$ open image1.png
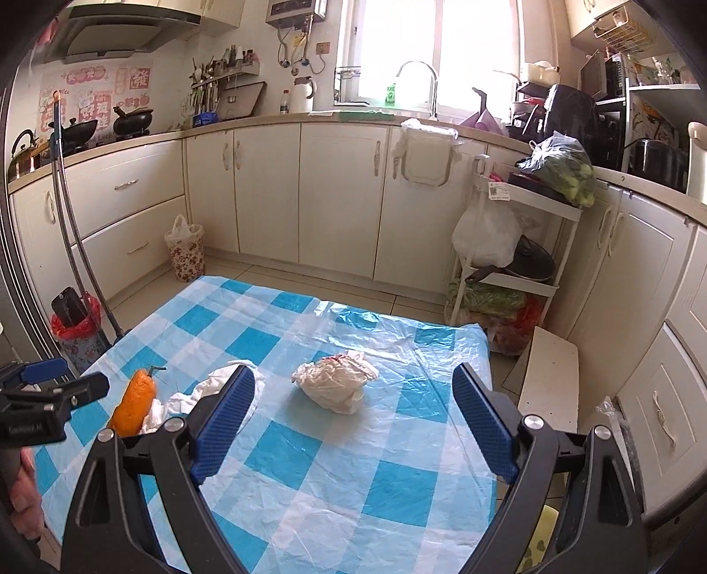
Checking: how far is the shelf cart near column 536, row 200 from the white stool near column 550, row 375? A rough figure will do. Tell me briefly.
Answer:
approx 48 cm
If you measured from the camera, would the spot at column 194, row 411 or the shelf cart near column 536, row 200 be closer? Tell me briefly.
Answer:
That's the spot at column 194, row 411.
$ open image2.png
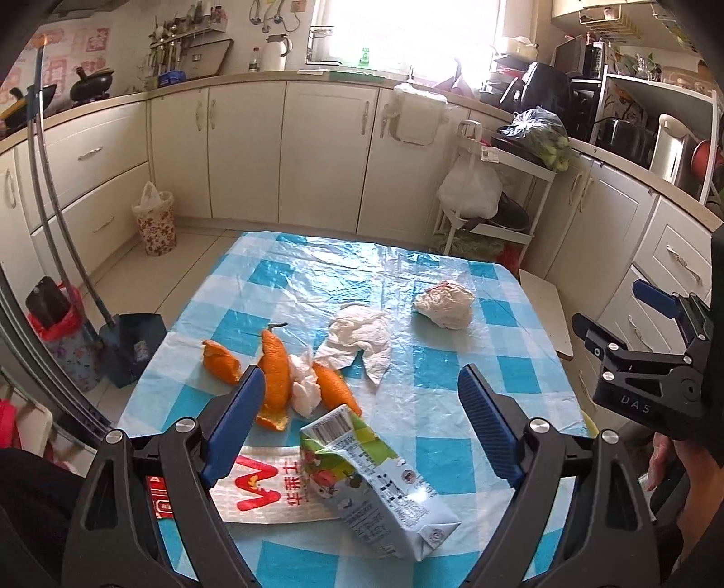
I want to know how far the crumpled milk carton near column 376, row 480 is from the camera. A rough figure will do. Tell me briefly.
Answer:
About 16 cm from the camera.
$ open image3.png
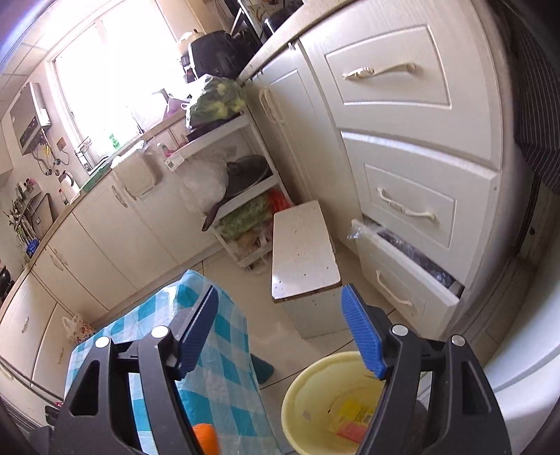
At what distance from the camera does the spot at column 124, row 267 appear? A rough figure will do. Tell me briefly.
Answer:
Approximately 103 cm.
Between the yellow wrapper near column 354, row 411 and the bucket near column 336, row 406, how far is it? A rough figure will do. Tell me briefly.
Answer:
Straight line: 5 cm.
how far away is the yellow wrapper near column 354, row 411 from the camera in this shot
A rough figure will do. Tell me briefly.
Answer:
It's 39 cm away.
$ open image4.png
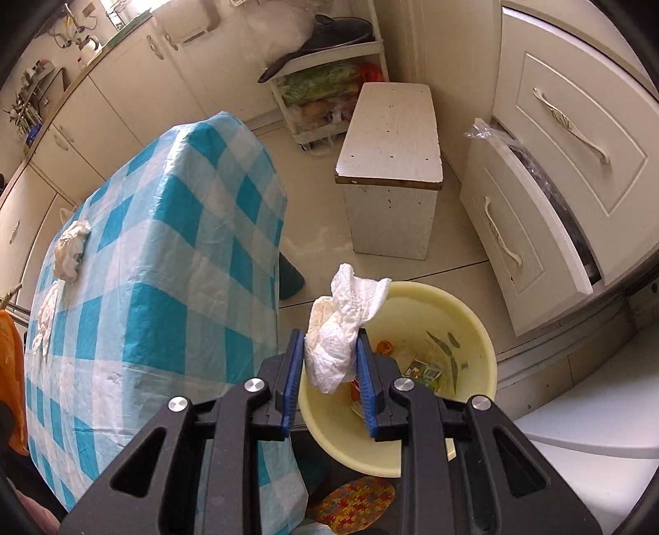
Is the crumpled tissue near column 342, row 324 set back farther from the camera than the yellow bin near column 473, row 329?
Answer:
No
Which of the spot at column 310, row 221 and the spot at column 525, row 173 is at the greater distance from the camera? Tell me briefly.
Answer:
The spot at column 310, row 221 is more distant.
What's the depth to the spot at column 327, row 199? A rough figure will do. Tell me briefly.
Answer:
Depth: 69 cm.
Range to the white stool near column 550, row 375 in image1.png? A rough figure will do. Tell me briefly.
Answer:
The white stool near column 550, row 375 in image1.png sits about 51 cm away.
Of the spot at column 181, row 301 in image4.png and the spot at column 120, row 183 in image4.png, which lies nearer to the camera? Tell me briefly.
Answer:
Should be the spot at column 181, row 301 in image4.png.
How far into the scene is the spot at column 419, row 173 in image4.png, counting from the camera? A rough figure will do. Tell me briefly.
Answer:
The spot at column 419, row 173 in image4.png sits about 34 cm away.
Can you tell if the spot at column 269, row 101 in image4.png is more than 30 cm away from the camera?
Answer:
Yes
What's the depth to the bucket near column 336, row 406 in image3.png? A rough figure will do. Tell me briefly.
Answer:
Its depth is about 41 cm.
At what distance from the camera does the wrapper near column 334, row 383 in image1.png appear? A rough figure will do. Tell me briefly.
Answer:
Depth: 25 cm.
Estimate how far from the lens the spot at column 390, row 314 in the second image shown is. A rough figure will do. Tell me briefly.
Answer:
Depth: 35 cm.
